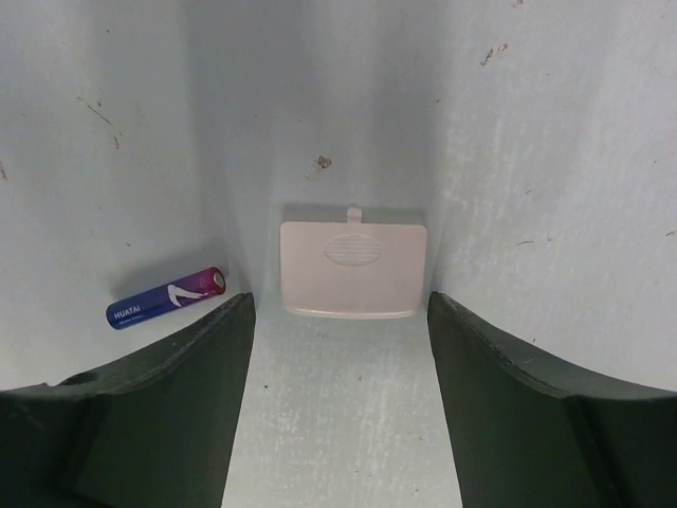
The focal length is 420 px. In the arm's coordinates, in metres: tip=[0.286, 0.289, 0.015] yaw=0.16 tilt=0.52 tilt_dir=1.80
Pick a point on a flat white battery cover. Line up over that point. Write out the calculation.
Flat white battery cover: at (352, 268)
Where the gripper would land: (340, 300)
Offset right in the image ~ 0.005 m
Offset up in the image ~ 0.012 m
Image right, in the arm's axes = (cos(yaw), sin(yaw)) = (cos(0.16), sin(0.16)) = (0.987, 0.159)
Image up, in the arm's axes = (-sin(yaw), cos(yaw)) = (-0.159, 0.987)
Move = offset right * image right + offset up * image up = 0.005 * (0.987, 0.159) + 0.012 * (-0.159, 0.987) = (0.003, 0.013) m
Goal = tip + move = (0.286, 0.289) + (0.003, 0.013) = (0.289, 0.302) m
Distance to move = sqrt(0.003**2 + 0.013**2) = 0.013 m
Already lined up (within 0.02 m)? 0.013 < 0.02, so yes
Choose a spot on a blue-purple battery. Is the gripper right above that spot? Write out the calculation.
Blue-purple battery: at (166, 297)
Where the gripper would land: (340, 300)
Offset right in the image ~ -0.059 m
Offset up in the image ~ 0.006 m
Image right, in the arm's axes = (cos(yaw), sin(yaw)) = (cos(0.16), sin(0.16)) = (0.987, 0.159)
Image up, in the arm's axes = (-sin(yaw), cos(yaw)) = (-0.159, 0.987)
Move = offset right * image right + offset up * image up = -0.059 * (0.987, 0.159) + 0.006 * (-0.159, 0.987) = (-0.059, -0.003) m
Goal = tip + move = (0.286, 0.289) + (-0.059, -0.003) = (0.227, 0.286) m
Distance to move = sqrt((-0.059)**2 + (-0.003)**2) = 0.059 m
Lined up (within 0.02 m)? 0.059 >= 0.02, so no
